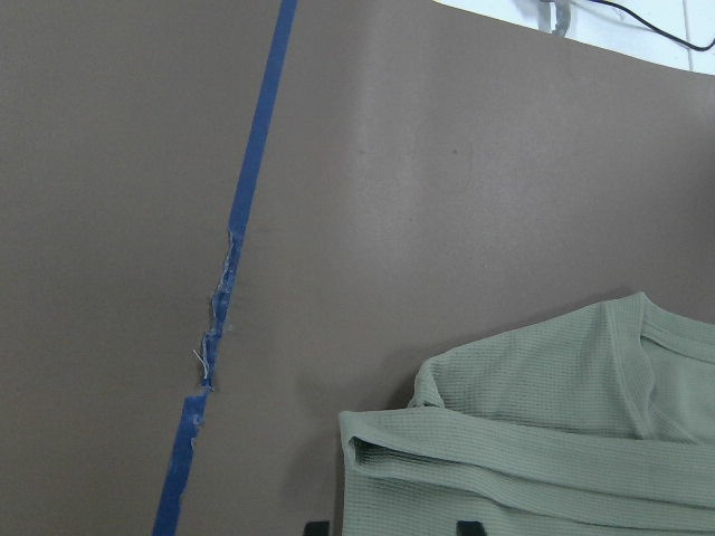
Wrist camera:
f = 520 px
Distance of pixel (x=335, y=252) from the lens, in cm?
29.3 centimeters
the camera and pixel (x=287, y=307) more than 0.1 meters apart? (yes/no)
Yes
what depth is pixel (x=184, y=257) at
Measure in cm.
27.5 centimeters
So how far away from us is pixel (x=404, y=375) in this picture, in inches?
11.0 inches
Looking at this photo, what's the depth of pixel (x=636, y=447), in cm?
29.0 centimeters
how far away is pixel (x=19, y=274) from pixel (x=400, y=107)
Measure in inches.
9.2 inches
